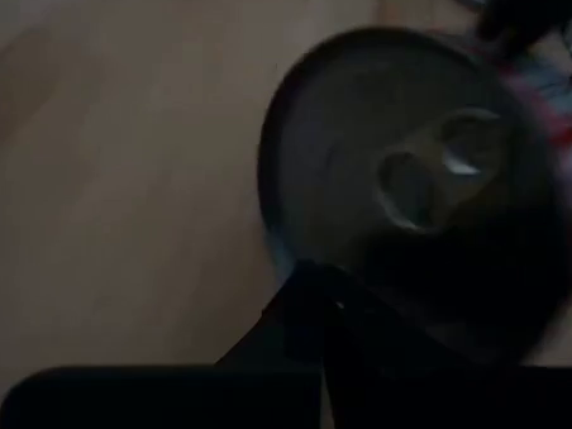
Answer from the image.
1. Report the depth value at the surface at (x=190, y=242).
Around 12.6 centimetres
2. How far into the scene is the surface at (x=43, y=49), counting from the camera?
Around 14.5 centimetres
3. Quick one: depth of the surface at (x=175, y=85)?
Around 16.0 centimetres
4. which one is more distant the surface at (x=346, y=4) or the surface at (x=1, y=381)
The surface at (x=346, y=4)
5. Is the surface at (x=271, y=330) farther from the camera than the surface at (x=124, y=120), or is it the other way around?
The surface at (x=124, y=120)
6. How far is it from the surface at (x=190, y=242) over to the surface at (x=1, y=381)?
Around 5.7 centimetres
